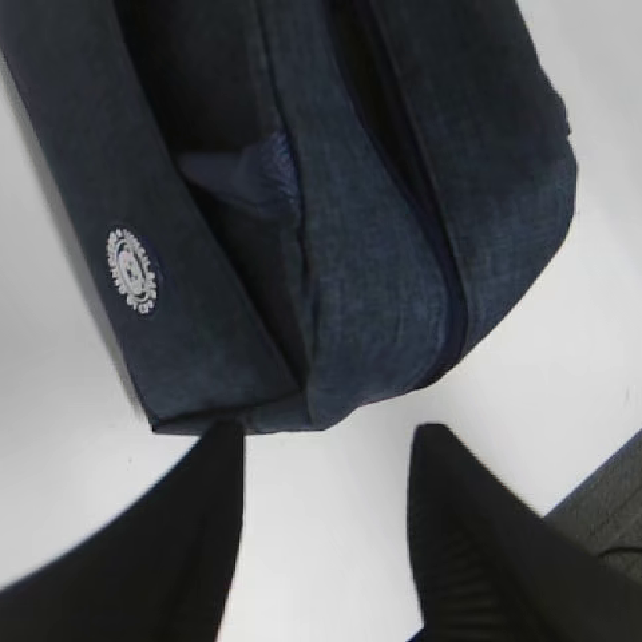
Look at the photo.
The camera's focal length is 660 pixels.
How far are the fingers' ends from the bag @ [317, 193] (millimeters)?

~79 mm

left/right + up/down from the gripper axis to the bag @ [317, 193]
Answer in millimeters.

left: 3 mm, up: 37 mm

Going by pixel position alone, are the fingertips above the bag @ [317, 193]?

no

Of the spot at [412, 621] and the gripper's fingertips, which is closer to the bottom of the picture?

the spot at [412, 621]

